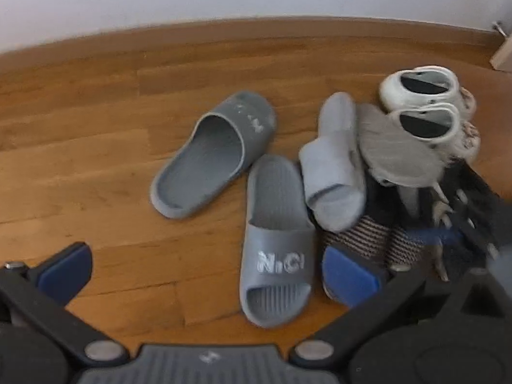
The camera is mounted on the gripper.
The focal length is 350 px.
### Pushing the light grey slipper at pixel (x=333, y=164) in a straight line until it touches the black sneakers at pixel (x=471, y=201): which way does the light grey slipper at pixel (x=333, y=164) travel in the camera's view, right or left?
right

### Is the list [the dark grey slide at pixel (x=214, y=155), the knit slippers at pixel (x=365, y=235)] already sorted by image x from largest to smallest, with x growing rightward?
no

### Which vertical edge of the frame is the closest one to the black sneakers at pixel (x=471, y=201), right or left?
right

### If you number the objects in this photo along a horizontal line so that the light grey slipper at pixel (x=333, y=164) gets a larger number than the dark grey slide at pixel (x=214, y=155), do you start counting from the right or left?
left

